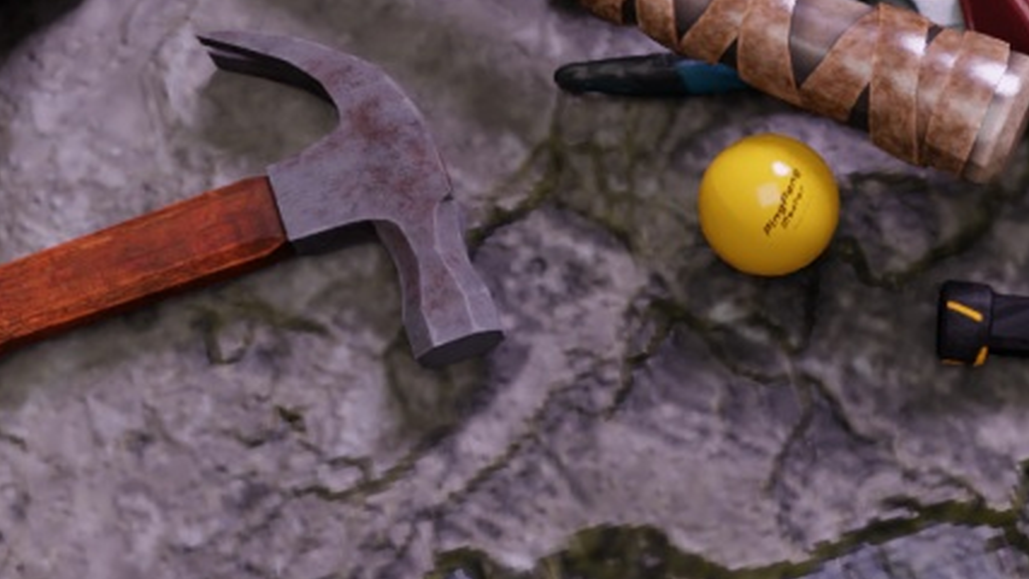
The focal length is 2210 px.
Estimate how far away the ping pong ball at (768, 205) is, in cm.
62.3
